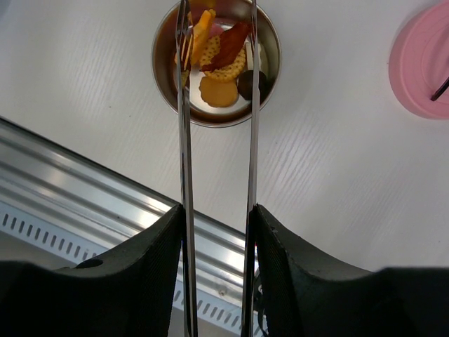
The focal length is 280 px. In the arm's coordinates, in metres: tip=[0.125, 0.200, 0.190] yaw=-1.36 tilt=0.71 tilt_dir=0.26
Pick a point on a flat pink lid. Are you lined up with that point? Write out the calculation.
Flat pink lid: pixel (424, 67)
Going straight down, the gripper lands at: (225, 163)
Gap right in the picture ~ 0.209 m
Gap up in the picture ~ 0.108 m
Picture right, in the arm's axes = (cos(yaw), sin(yaw)) = (cos(-1.36), sin(-1.36)) = (0.209, -0.978)
Picture up, in the arm's axes = (-sin(yaw), cos(yaw)) = (0.978, 0.209)
Move = gap right * picture right + gap up * picture up = 0.209 * (0.209, -0.978) + 0.108 * (0.978, 0.209) = (0.149, -0.182) m
New position = tip + move = (0.125, 0.200) + (0.149, -0.182) = (0.274, 0.018) m
Length of the move = sqrt(0.149**2 + (-0.182)**2) = 0.235 m
Lined up (within 0.02 m)? 0.235 >= 0.02, so no
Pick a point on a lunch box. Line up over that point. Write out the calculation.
Lunch box: pixel (210, 121)
Going straight down, the gripper lands at: (225, 163)
Gap right in the picture ~ -0.016 m
Gap up in the picture ~ 0.049 m
Picture right, in the arm's axes = (cos(yaw), sin(yaw)) = (cos(-1.36), sin(-1.36)) = (0.209, -0.978)
Picture up, in the arm's axes = (-sin(yaw), cos(yaw)) = (0.978, 0.209)
Move = gap right * picture right + gap up * picture up = -0.016 * (0.209, -0.978) + 0.049 * (0.978, 0.209) = (0.045, 0.026) m
New position = tip + move = (0.125, 0.200) + (0.045, 0.026) = (0.170, 0.226) m
Length of the move = sqrt(0.045**2 + 0.026**2) = 0.052 m
Lined up to begin with (within 0.02 m)? 0.052 >= 0.02, so no
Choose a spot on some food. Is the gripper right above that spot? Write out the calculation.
Food: pixel (219, 91)
Going straight down, the gripper lands at: (225, 163)
Gap right in the picture ~ -0.007 m
Gap up in the picture ~ 0.080 m
Picture right, in the arm's axes = (cos(yaw), sin(yaw)) = (cos(-1.36), sin(-1.36)) = (0.209, -0.978)
Picture up, in the arm's axes = (-sin(yaw), cos(yaw)) = (0.978, 0.209)
Move = gap right * picture right + gap up * picture up = -0.007 * (0.209, -0.978) + 0.080 * (0.978, 0.209) = (0.077, 0.024) m
New position = tip + move = (0.125, 0.200) + (0.077, 0.024) = (0.202, 0.224) m
Length of the move = sqrt(0.077**2 + 0.024**2) = 0.081 m
Lined up (within 0.02 m)? 0.081 >= 0.02, so no
